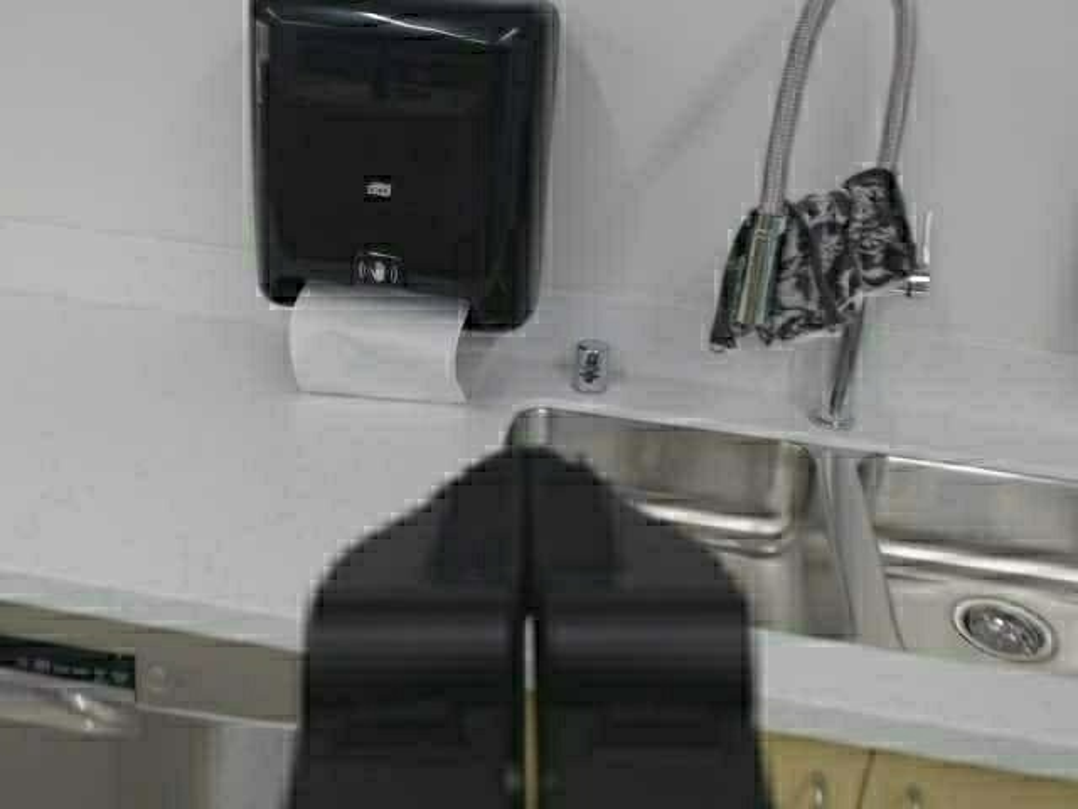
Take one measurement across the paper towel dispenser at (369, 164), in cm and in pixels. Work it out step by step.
True size ~ 30.1 cm
Endpoints: (255, 164), (546, 164)
Size in the image = 546 - 255 = 291 px
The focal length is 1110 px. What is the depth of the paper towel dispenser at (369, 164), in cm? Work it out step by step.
Depth = focal length * true size / size in the image = 1110 * 30.1 / 291 = 114.8 cm
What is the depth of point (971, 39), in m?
1.149
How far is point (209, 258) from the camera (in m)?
1.390
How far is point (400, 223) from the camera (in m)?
1.140
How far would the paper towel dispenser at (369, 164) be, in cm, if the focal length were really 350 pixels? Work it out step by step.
Depth = focal length * true size / size in the image = 350 * 30.1 / 291 = 36.2 cm
